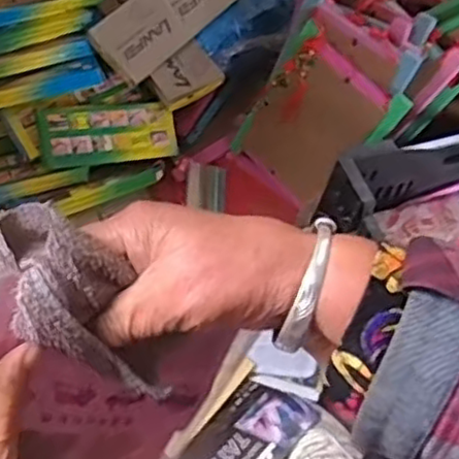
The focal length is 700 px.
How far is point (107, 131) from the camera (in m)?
0.853
